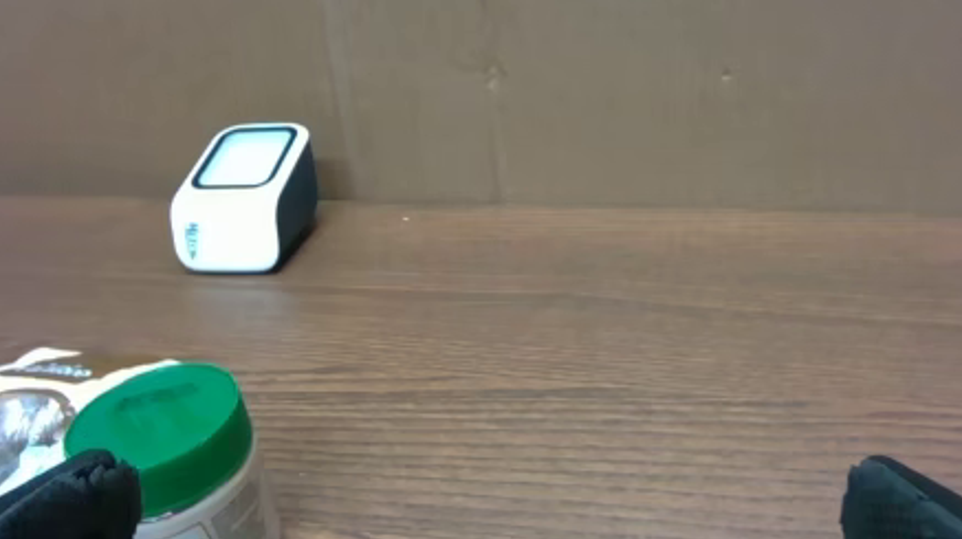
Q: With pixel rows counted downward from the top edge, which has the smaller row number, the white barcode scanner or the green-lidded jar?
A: The white barcode scanner.
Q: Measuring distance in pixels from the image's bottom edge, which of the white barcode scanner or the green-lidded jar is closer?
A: The green-lidded jar.
